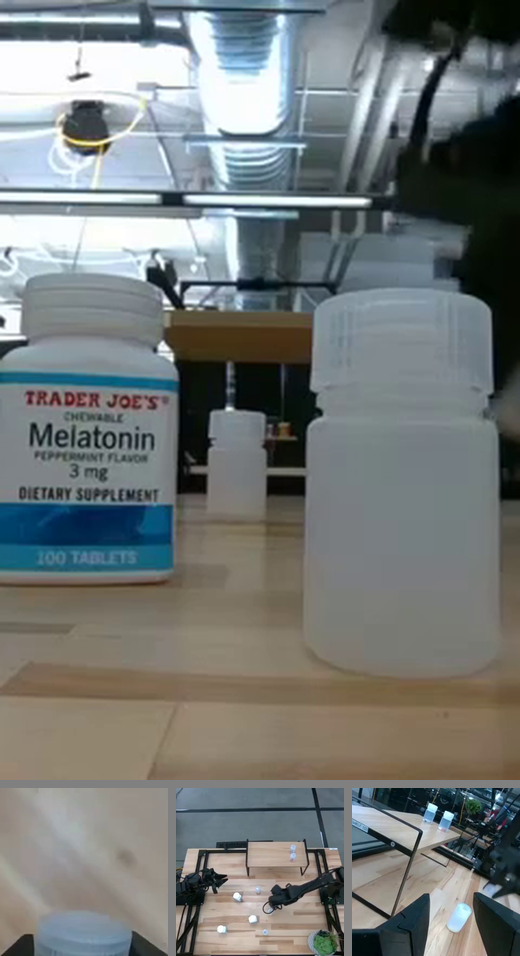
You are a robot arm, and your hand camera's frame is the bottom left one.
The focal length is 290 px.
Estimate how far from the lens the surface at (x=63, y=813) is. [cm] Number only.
19.2
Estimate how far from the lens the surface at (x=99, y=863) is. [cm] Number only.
19.1
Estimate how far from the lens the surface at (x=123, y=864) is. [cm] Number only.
19.5
